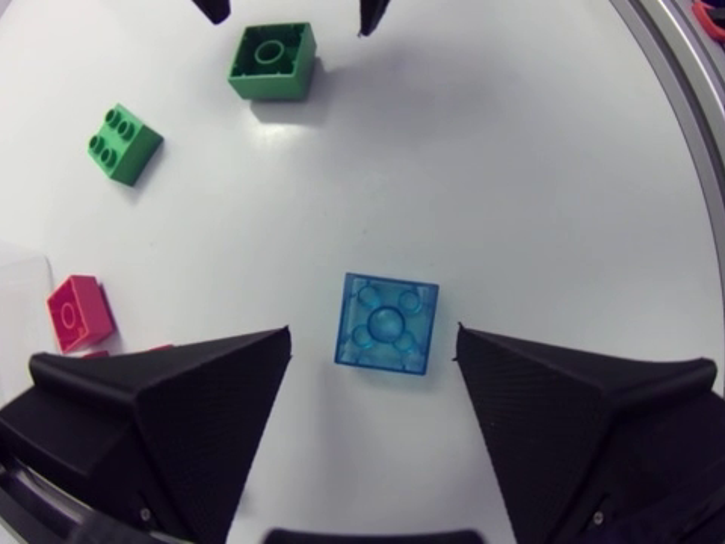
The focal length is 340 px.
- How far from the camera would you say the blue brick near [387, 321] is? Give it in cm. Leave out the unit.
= 11.6
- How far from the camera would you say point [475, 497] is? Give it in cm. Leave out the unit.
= 13.1
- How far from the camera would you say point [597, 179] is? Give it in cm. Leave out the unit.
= 13.1
